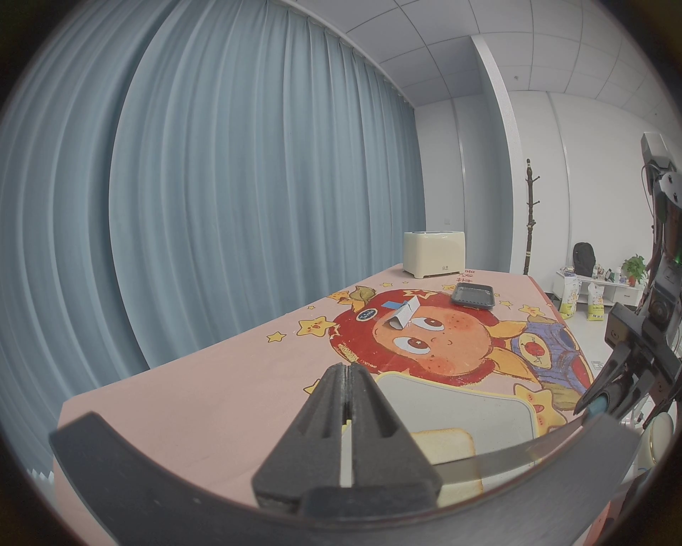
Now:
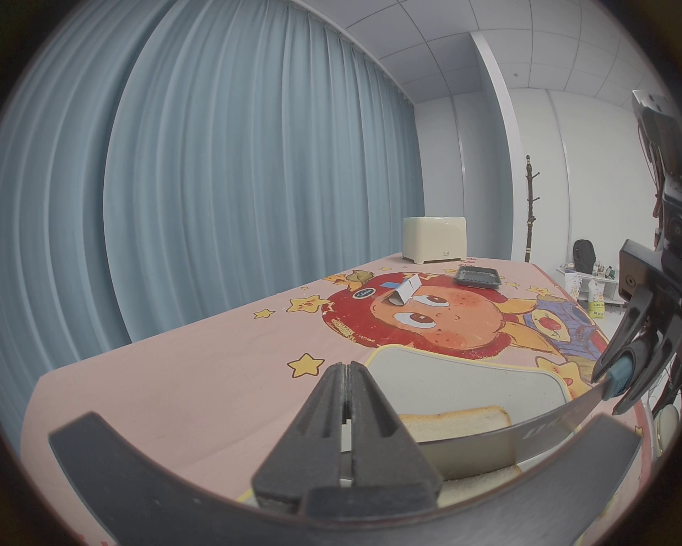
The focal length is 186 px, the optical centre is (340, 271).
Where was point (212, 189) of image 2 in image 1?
[216, 203]
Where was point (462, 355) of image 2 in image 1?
[449, 382]
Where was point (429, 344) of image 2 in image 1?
[422, 370]
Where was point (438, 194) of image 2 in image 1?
[438, 198]
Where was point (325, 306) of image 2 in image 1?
[332, 329]
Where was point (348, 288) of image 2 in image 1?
[352, 308]
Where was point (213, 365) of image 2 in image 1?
[238, 391]
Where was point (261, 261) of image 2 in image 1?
[266, 273]
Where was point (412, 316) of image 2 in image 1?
[410, 341]
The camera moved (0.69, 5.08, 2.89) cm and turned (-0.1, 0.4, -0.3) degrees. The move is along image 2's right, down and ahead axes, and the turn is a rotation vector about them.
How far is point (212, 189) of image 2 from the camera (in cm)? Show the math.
In image 1: (216, 203)
Lens distortion: too large to triangulate
Depth by eye ≈ 63.9 cm
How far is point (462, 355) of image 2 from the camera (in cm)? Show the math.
In image 1: (449, 382)
Lens distortion: too large to triangulate
Depth by eye ≈ 16.5 cm
